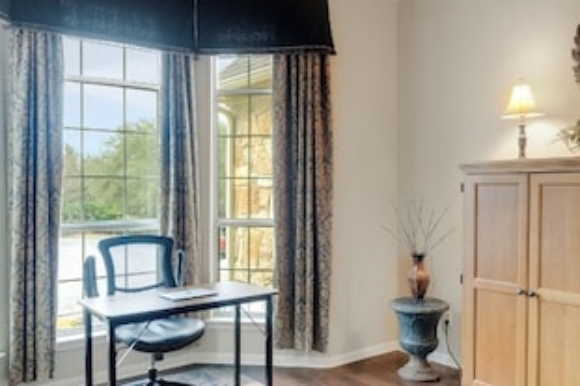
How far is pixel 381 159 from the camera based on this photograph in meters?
4.35

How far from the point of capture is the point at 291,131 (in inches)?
157

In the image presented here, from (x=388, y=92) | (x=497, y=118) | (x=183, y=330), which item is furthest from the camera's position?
(x=388, y=92)

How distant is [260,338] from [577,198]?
2.45 m

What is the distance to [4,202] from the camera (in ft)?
11.1

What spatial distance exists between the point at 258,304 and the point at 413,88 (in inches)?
82.3

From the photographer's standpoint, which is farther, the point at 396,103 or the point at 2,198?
the point at 396,103

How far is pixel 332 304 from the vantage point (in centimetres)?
409

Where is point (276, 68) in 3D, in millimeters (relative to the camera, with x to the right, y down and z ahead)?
(-84, -913, 4011)

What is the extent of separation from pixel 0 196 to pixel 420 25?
3.19m

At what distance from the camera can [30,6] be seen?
3.38 metres

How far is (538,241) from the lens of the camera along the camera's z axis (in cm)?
281

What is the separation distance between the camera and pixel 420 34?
14.0 feet

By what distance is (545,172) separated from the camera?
2.78 meters

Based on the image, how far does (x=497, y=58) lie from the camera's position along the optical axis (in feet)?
12.2

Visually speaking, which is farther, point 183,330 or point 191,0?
point 191,0

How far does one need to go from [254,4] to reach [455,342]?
2895 mm

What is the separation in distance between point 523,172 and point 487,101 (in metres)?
1.05

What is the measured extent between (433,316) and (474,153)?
3.89 ft

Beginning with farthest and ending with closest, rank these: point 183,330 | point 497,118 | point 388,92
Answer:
point 388,92 → point 497,118 → point 183,330

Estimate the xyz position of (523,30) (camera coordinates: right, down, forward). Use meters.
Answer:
(1.55, -1.07, 3.54)

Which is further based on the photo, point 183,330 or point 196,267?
point 196,267

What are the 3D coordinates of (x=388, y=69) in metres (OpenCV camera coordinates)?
(0.81, -1.00, 4.40)
